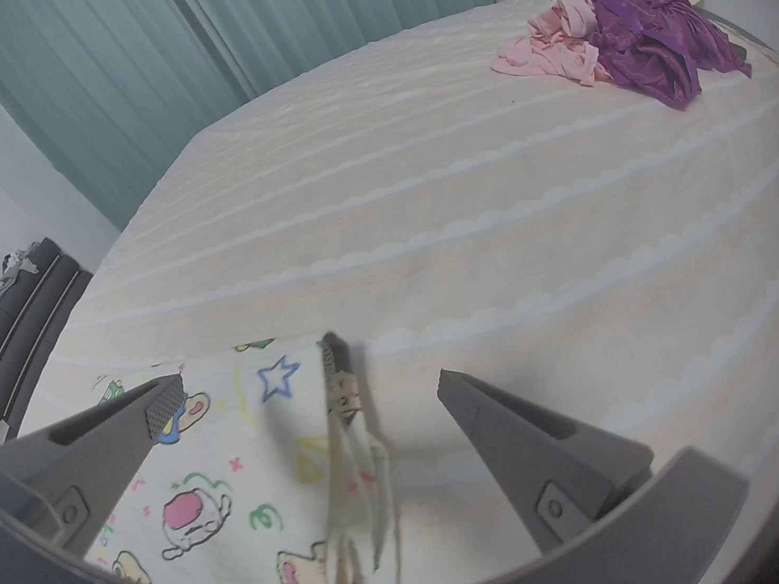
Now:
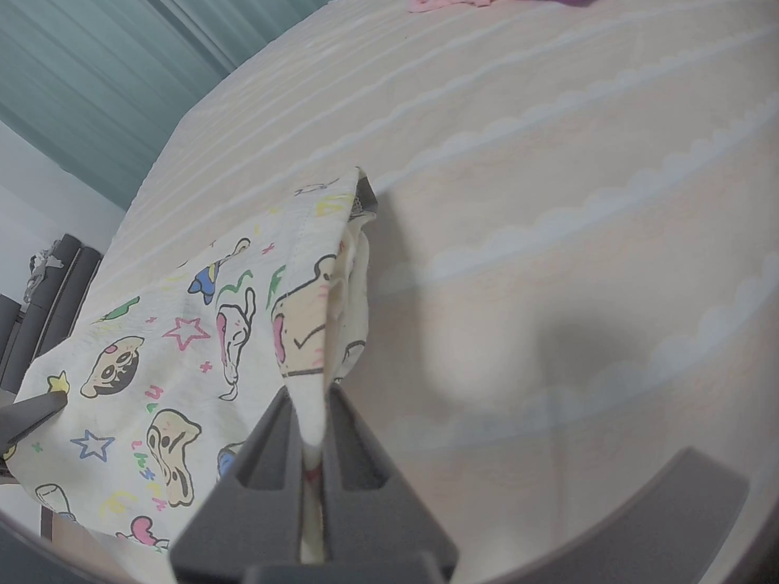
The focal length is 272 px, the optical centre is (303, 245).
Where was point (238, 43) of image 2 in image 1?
[262, 68]
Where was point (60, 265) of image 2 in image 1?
[35, 270]
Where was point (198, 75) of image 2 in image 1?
[213, 95]
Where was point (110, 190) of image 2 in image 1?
[101, 200]
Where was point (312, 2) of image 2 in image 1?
[344, 40]
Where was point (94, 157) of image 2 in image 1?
[89, 161]
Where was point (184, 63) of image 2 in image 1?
[202, 80]
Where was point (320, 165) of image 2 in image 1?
[470, 248]
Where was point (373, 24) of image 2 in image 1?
[454, 75]
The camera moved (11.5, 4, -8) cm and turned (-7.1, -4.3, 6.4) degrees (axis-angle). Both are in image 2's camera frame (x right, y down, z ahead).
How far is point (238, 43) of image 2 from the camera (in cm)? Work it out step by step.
Same point in image 1: (262, 68)
Lens distortion: too large to triangulate
Estimated depth ~ 121.3 cm
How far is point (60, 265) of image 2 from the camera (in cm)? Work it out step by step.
Same point in image 1: (35, 270)
Lens distortion: too large to triangulate
Estimated depth ~ 157.0 cm
